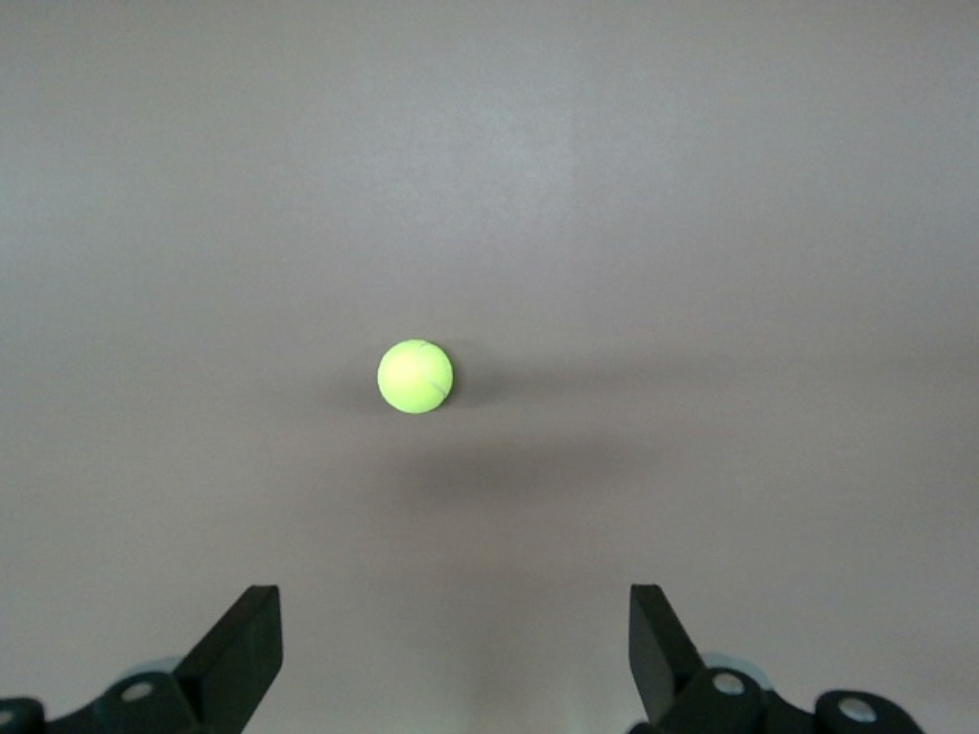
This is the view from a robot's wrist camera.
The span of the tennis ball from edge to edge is 0.07 m.
